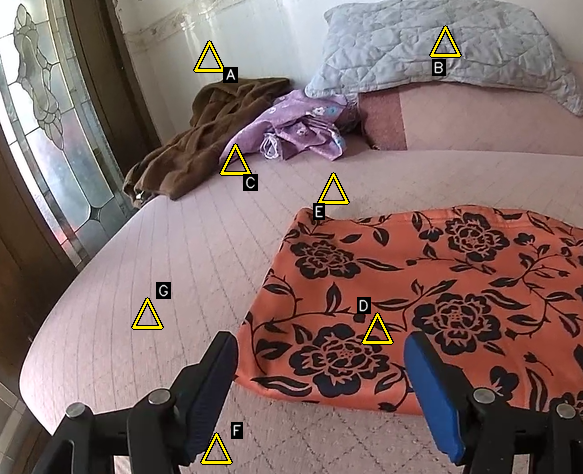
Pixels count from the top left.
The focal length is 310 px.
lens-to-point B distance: 17.6 inches
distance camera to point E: 19.7 inches
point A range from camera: 36.6 inches
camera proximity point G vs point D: point D
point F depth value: 7.6 inches
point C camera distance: 27.6 inches
